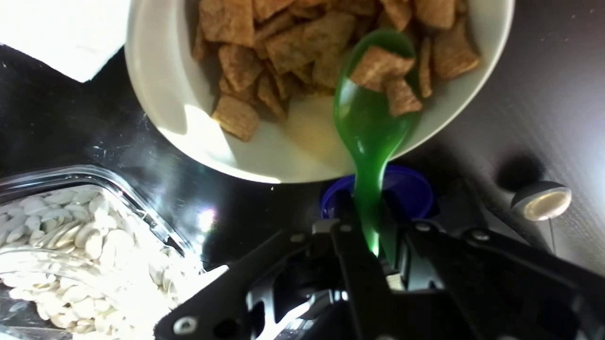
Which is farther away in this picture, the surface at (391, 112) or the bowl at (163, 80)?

surface at (391, 112)

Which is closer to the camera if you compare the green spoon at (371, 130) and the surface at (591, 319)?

surface at (591, 319)

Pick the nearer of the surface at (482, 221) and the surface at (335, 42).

surface at (335, 42)

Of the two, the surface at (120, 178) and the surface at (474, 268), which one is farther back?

surface at (120, 178)

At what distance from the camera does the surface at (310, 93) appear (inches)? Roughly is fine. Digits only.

6

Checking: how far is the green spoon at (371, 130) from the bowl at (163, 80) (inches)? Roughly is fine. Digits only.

3

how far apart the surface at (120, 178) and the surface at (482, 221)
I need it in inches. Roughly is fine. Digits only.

10

